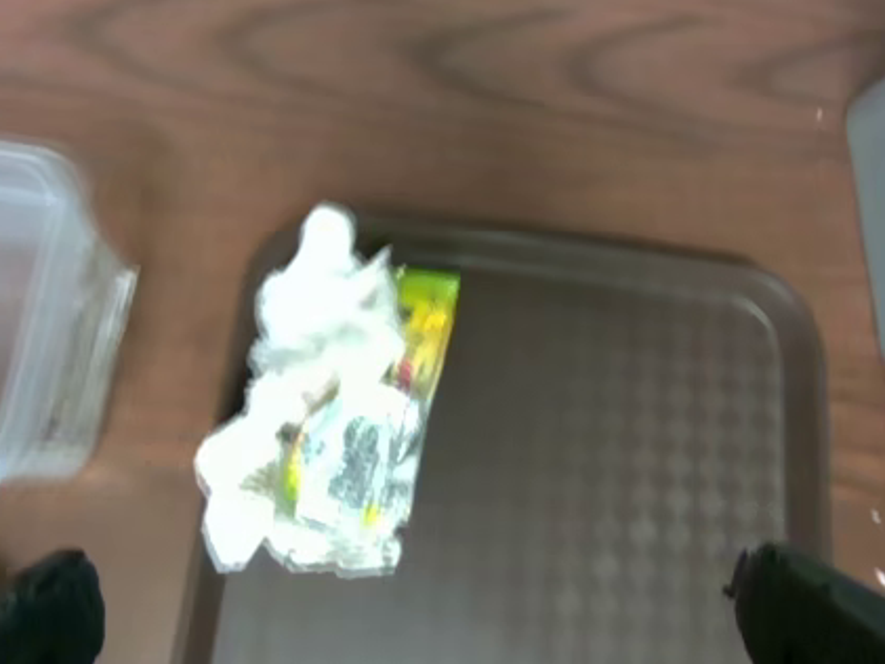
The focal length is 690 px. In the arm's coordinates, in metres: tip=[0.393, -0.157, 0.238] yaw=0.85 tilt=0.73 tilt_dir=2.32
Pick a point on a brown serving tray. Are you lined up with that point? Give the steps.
Brown serving tray: pixel (627, 444)
Going straight down, the gripper lands at: (366, 543)
Gap right in the image ≈ 0.133 m
Gap up in the image ≈ 0.050 m
Image right, in the arm's axes = (cos(yaw), sin(yaw)) = (cos(0.85), sin(0.85)) = (0.660, 0.751)
Image up, in the arm's axes = (-sin(yaw), cos(yaw)) = (-0.751, 0.660)
Move = gap right · image right + gap up · image up = 0.133 · (0.660, 0.751) + 0.050 · (-0.751, 0.660) = (0.050, 0.133) m
Target = tip + move = (0.393, -0.157) + (0.050, 0.133) = (0.443, -0.024) m
Length of the move = √(0.050² + 0.133²) = 0.142 m
Lined up (within 0.02 m)? 0.142 ≥ 0.02, so no
